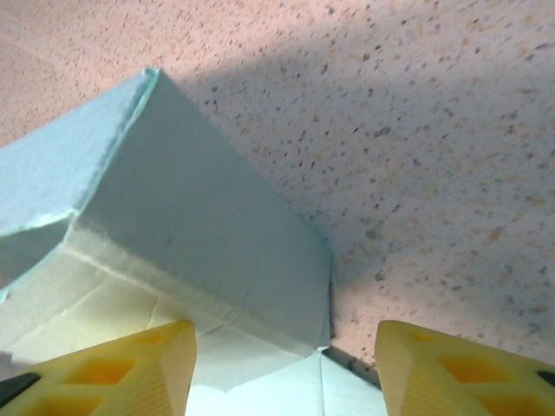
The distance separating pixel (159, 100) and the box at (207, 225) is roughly 3 cm.
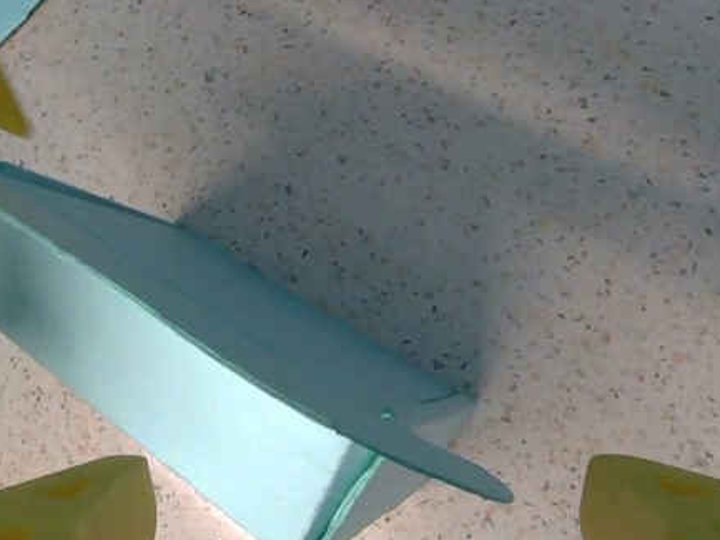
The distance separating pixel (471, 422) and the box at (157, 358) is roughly 12 cm.
